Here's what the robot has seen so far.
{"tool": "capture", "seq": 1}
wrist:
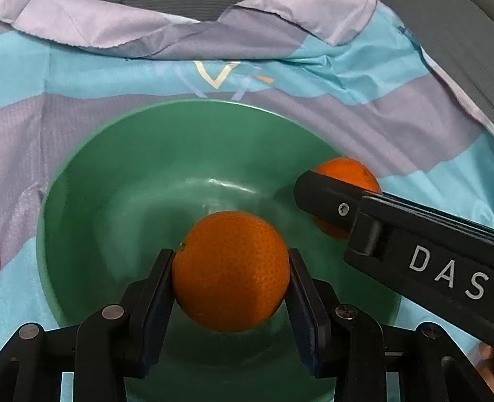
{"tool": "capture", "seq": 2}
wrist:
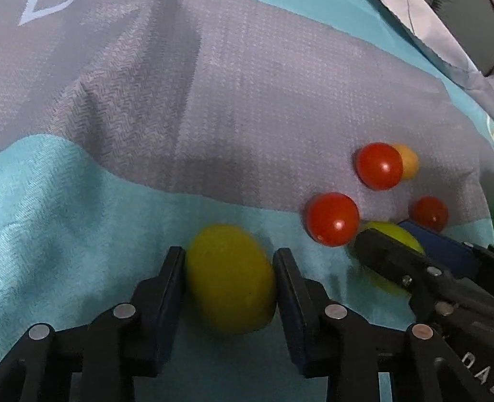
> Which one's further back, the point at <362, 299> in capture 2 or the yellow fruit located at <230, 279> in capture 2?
point at <362, 299> in capture 2
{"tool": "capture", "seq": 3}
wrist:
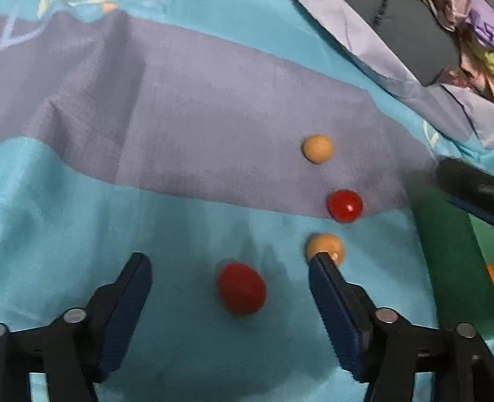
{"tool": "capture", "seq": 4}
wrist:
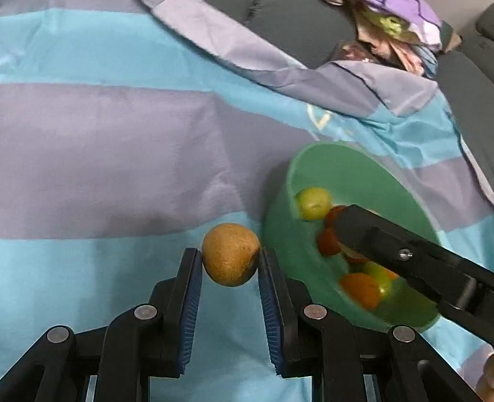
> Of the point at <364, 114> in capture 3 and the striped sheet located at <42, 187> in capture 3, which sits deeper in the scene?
point at <364, 114> in capture 3
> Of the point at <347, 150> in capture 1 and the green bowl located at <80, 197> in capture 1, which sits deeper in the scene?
point at <347, 150> in capture 1
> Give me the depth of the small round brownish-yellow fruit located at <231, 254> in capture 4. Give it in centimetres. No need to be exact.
12
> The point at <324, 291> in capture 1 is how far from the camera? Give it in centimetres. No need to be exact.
9
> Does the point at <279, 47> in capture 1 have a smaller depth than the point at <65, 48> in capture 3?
no
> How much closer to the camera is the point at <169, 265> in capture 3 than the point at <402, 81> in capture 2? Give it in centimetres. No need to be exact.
7
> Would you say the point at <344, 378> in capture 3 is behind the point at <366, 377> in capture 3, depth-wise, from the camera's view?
yes
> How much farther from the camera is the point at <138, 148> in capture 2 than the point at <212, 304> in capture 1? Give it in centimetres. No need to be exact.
4
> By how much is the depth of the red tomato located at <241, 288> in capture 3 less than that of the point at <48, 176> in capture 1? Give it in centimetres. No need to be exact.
3
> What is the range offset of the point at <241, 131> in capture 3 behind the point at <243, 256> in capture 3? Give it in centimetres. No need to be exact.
5
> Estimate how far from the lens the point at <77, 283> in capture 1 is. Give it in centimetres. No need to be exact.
14
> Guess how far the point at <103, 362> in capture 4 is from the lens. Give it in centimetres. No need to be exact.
6
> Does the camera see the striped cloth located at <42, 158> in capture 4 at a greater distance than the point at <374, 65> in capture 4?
no
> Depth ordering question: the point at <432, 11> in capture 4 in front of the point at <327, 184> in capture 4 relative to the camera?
no
